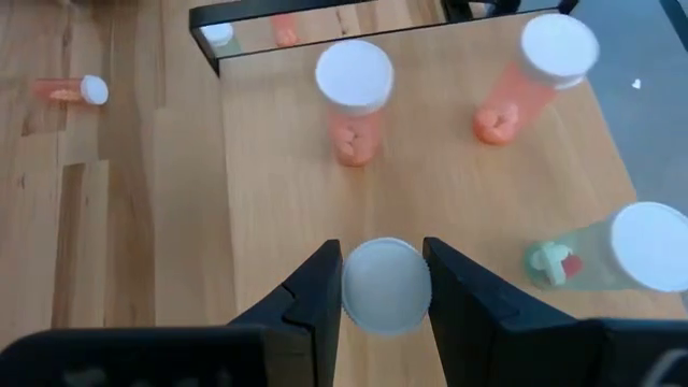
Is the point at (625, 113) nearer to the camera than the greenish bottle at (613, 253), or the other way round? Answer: the greenish bottle at (613, 253)
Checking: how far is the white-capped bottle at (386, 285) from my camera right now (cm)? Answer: 9.2 cm
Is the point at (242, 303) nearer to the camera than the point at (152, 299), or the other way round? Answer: the point at (242, 303)
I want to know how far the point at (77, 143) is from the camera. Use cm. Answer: 33.9 cm
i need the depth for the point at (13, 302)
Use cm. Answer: 29.7 cm
